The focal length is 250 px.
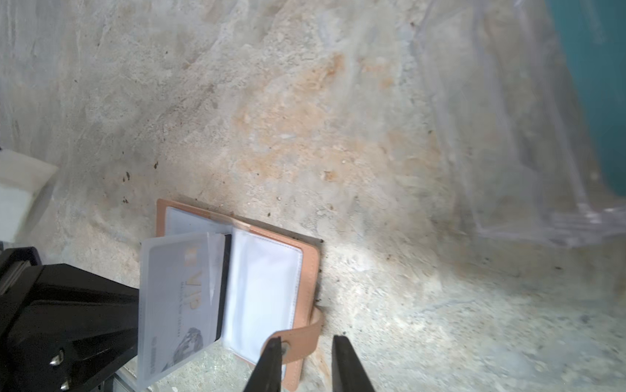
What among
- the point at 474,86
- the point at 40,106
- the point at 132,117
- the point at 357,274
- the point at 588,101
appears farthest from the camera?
the point at 40,106

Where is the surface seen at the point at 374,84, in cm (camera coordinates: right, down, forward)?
(3.6, -6.0, 15.0)

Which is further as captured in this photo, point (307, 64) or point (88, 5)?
point (88, 5)

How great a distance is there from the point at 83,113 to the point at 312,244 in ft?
1.034

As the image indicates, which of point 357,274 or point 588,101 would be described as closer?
point 588,101

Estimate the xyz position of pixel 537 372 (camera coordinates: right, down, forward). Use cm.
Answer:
(11.3, 8.3, 12.2)

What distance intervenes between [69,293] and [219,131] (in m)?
0.142

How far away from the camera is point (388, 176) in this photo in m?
0.148

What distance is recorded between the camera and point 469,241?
133mm

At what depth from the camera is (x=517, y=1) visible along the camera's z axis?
0.122 metres

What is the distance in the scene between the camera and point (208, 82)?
20.4 centimetres

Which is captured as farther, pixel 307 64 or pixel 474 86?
pixel 307 64

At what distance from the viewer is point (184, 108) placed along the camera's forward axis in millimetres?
217

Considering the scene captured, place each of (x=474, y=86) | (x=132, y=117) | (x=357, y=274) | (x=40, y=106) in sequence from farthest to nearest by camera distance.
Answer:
1. (x=40, y=106)
2. (x=132, y=117)
3. (x=357, y=274)
4. (x=474, y=86)

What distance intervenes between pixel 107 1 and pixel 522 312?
16.26 inches

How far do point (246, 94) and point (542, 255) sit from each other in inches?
7.86

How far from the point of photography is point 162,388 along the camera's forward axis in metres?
0.252

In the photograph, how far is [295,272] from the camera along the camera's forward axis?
173 mm

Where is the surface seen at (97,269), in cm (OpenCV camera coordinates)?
(-26.6, 8.4, 29.4)

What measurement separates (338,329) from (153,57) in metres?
0.269

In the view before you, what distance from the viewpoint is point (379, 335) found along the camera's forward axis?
0.506 ft

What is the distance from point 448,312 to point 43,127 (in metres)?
0.503

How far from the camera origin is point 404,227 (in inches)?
5.74
